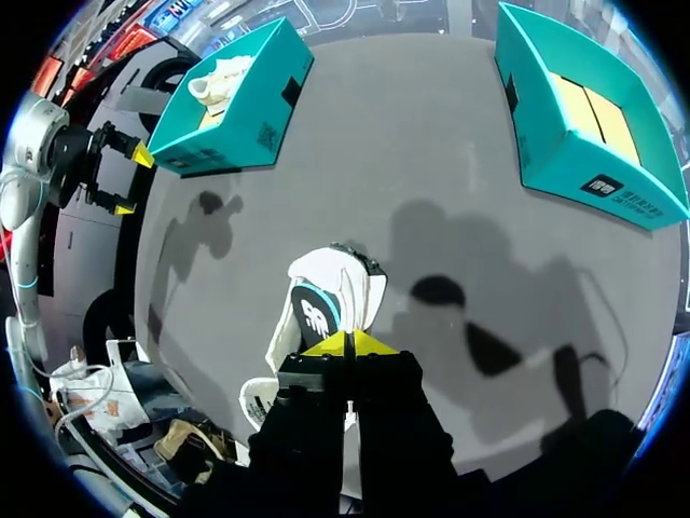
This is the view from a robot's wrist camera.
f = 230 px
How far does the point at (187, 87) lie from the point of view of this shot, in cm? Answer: The camera is 40.4 cm from the point at (187, 87).
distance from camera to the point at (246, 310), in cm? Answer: I'd estimate 35.7 cm.
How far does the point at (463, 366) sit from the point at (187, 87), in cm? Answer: Roughly 88.1 cm.
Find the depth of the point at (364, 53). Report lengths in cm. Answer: Somewhere near 34.9 cm.
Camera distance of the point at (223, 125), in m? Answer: 0.247 m.
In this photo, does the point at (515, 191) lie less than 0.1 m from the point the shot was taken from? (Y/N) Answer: N
